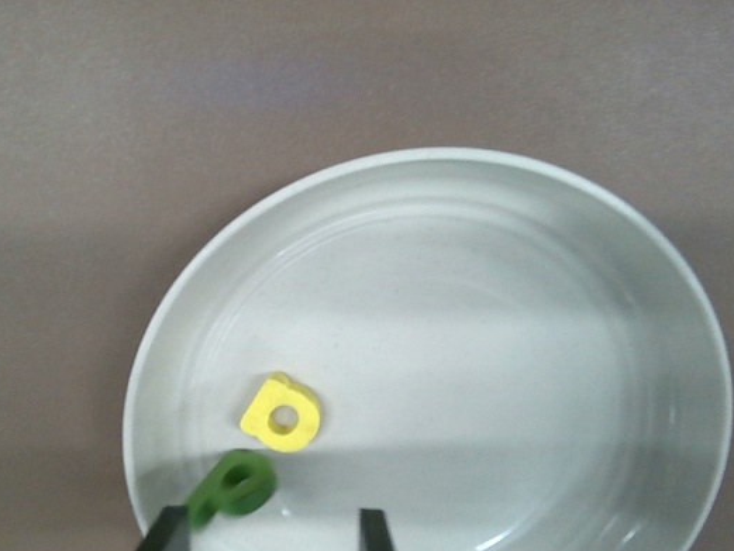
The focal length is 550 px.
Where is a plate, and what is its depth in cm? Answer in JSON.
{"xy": [507, 345], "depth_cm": 18.9}
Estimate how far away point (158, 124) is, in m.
0.17
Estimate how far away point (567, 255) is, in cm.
17.3
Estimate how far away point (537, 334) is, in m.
0.19
